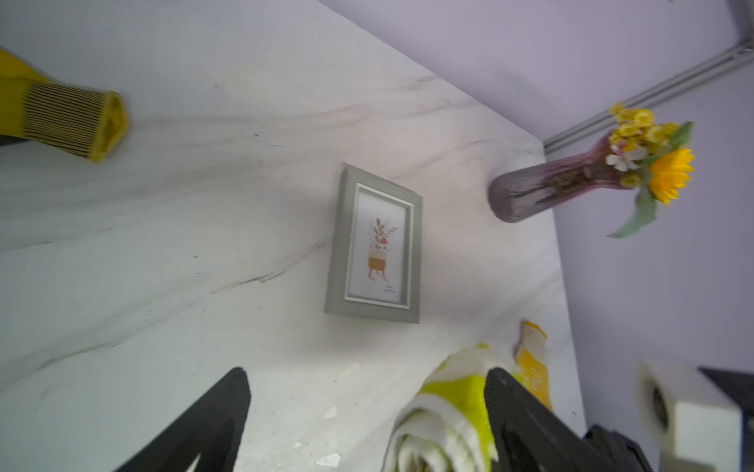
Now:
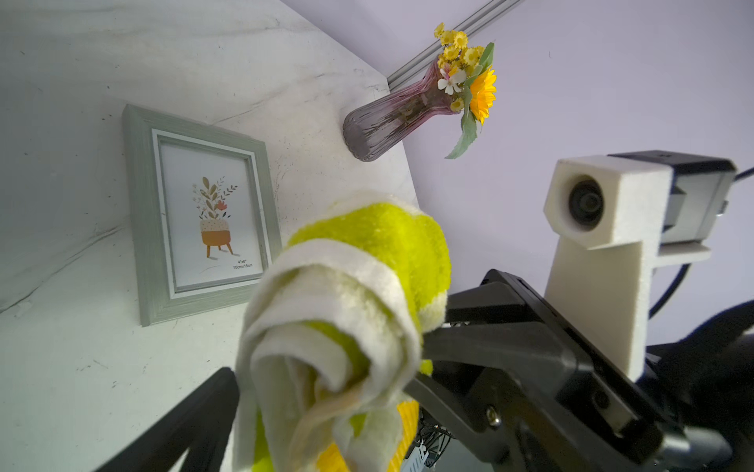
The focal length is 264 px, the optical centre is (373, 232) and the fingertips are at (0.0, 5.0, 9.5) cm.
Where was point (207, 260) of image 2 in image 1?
[368, 279]
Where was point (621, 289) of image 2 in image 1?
out of view
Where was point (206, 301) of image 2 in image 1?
[362, 308]
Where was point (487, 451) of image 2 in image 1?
out of view
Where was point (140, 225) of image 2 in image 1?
[337, 245]
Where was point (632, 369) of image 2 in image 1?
out of view
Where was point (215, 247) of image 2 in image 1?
[374, 271]
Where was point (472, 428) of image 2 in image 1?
out of view
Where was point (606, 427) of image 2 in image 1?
out of view
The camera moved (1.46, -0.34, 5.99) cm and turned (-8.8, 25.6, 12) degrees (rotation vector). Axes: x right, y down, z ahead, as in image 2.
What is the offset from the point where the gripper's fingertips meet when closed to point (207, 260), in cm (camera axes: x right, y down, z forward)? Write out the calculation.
Same point in image 1: (368, 279)
Lens distortion: small
Without the rotation = (368, 279) rotated by (8.8, -25.6, -12) degrees = (249, 254)
Shift in x = 249 - 207 = 42 px
Pixels from centre = 249 - 373 = -124 px
Depth = (focal length * move right - pixels from centre * move ahead) / shift = (264 * 1.46 - (-124) * 5.99) / 42 = (385.44 - (-742.76)) / 42 = 1128.2 / 42 = 26.9 cm
Right of the camera: about -16.9 cm
Down from the camera: about 2.6 cm
From the fingertips = (right, down, depth) - fingertips = (-16.9, 2.6, 26.9) - (0.0, 5.0, 9.5) = (-16.9, -2.4, 17.4) cm
Between the fingers? no
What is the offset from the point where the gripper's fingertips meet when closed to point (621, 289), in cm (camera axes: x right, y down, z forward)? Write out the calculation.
Same point in image 1: out of view, so can't triangulate
Depth: about 11.3 cm
Right of the camera = (x - centre x) * depth / focal length = (621 - 373) * 11.3 / 264 = 10.6 cm
Down from the camera = (y - centre y) * depth / focal length = (289 - 232) * 11.3 / 264 = 2.4 cm
From the fingertips = (right, down, depth) - fingertips = (10.6, 2.4, 11.3) - (0.0, 5.0, 9.5) = (10.6, -2.6, 1.8) cm
Between the fingers? no
